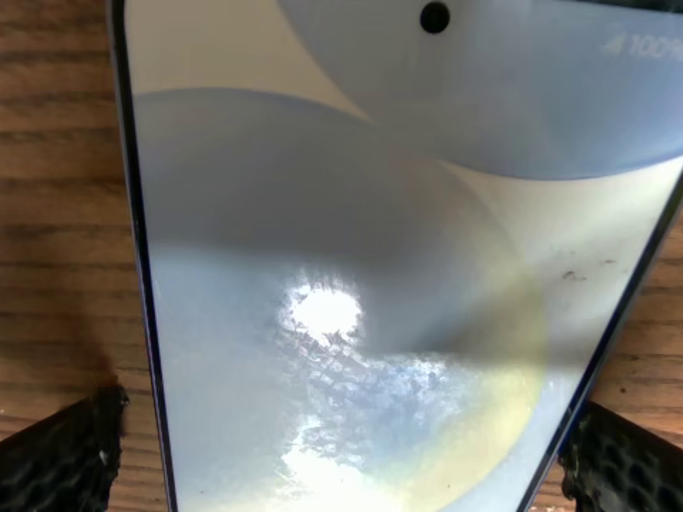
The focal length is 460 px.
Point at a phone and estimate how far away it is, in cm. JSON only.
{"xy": [414, 161], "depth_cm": 6.1}
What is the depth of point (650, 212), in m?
0.063
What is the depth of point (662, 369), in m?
0.087
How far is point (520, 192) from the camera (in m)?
0.062
